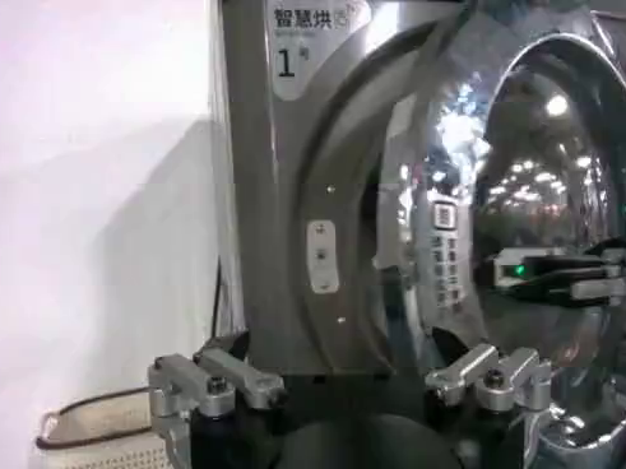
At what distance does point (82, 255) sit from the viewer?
113.9 cm

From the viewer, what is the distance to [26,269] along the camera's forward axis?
3.604 ft

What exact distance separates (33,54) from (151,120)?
1.063 feet

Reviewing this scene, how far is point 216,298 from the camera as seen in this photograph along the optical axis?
124.2 cm

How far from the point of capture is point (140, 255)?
1184 millimetres

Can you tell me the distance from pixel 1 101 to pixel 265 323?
3.494 feet

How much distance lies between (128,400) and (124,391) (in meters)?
0.053

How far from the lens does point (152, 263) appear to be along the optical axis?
1.193 metres

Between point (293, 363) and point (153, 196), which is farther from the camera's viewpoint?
point (153, 196)

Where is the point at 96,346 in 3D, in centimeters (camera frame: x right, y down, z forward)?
(-58.5, 30.1, 114.3)

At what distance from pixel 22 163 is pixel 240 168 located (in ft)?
3.032

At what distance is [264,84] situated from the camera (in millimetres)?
465

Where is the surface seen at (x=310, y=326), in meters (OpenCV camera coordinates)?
(-0.003, 0.105, 0.476)

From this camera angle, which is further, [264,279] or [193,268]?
[193,268]

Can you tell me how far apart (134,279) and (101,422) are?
36.4 cm

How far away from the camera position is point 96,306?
1.146m

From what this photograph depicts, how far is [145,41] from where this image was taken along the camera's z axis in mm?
1200

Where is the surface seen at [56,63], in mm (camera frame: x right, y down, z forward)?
(-682, -457, 1127)

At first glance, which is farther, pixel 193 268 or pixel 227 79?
pixel 193 268

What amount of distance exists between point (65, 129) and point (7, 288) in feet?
1.441

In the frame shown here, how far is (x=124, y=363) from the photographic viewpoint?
1.161m
